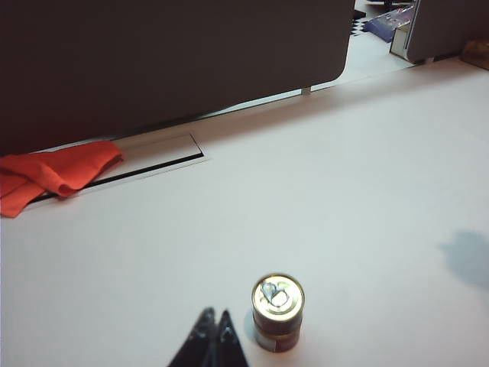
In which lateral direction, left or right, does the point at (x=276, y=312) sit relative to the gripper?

right

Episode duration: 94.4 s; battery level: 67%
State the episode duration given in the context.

The episode duration is 94.4 s.

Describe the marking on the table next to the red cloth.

A thin, straight black line

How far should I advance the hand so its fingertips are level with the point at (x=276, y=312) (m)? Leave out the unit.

0.17

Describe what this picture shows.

A small can stands on a white table in front of a dark gripper, with a red cloth to the left and a dark panel along the back.

